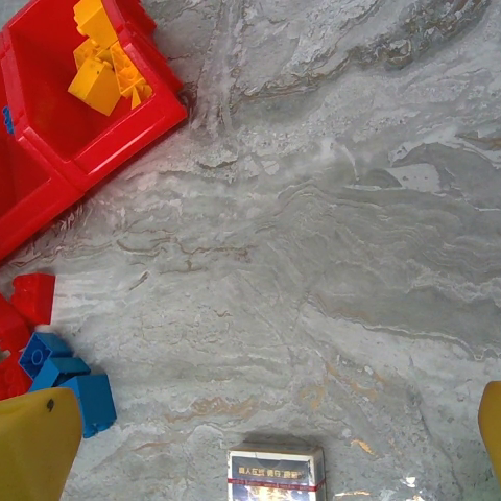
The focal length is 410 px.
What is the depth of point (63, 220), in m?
0.41
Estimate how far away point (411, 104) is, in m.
0.28
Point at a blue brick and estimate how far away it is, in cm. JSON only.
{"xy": [92, 390], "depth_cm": 32.0}
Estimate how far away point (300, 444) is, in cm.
26.3
